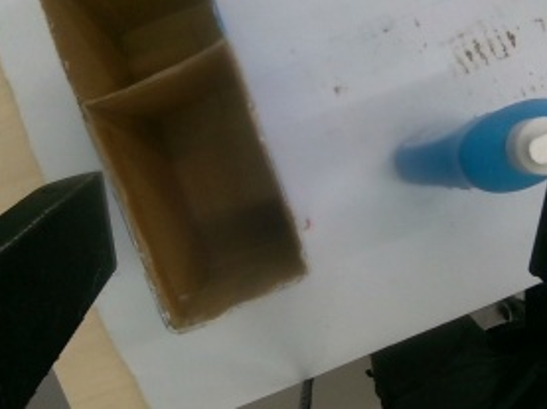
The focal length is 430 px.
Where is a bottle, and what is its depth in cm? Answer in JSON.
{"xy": [514, 145], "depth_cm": 24.2}
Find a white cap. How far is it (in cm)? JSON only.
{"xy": [542, 141], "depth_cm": 23.0}
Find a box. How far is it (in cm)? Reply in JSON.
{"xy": [147, 54], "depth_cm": 41.5}
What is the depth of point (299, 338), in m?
0.431
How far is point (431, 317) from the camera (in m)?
0.430
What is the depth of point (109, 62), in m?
0.349
